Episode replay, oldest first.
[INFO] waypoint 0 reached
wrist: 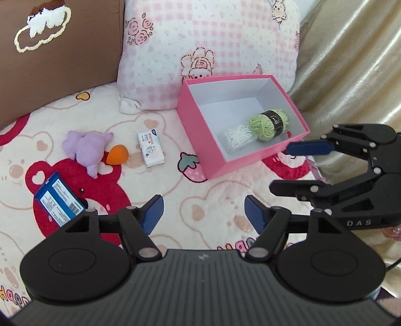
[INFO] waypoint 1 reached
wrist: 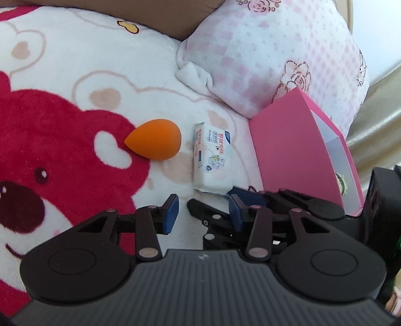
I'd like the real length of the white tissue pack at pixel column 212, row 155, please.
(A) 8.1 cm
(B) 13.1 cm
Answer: A
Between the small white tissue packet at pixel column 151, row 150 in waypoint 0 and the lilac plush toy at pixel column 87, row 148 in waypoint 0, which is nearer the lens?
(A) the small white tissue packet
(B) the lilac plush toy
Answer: B
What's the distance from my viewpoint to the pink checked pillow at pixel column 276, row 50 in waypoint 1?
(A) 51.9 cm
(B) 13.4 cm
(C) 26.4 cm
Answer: C
